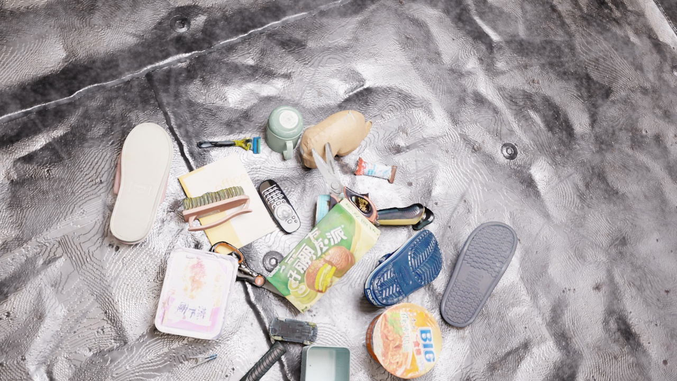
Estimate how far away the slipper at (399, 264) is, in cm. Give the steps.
Edges: (367, 298), (439, 246)
Actual size across the view ≈ 20.1 cm
Size in the image = √((439 - 367)² + (298 - 246)²) = 89 px
Focal length ≈ 490 px
Distance from the camera = focal length · actual size / size in the image = 490 · 20.1 / 89 = 110.7 cm
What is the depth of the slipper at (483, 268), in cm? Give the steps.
Edges: (503, 223), (452, 325)
Actual size across the view ≈ 27.2 cm
Size in the image = √((503 - 452)² + (325 - 223)²) = 114 px
Distance from the camera = focal length · actual size / size in the image = 490 · 27.2 / 114 = 116.9 cm
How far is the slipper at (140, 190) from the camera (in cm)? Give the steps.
Edges: (153, 122), (128, 244)
Actual size across the view ≈ 26.8 cm
Size in the image = √((153 - 128)² + (244 - 122)²) = 125 px
Distance from the camera = focal length · actual size / size in the image = 490 · 26.8 / 125 = 105.1 cm
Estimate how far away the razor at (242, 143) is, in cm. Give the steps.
Edges: (196, 144), (260, 144)
Actual size across the view ≈ 14.7 cm
Size in the image = 260 - 196 = 64 px
Distance from the camera = focal length · actual size / size in the image = 490 · 14.7 / 64 = 112.5 cm
